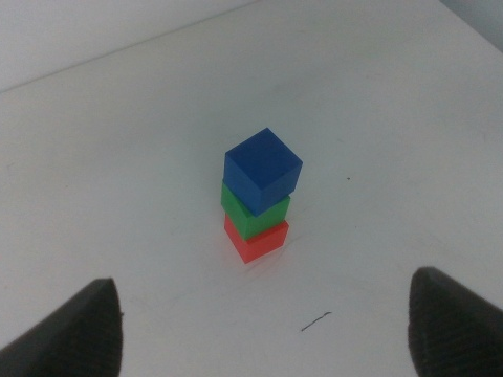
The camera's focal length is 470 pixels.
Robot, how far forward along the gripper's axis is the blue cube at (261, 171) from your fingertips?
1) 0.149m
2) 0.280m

2)

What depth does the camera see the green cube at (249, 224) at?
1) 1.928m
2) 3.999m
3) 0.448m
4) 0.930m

3)

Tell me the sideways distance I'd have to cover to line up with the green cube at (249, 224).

left: 0.007m

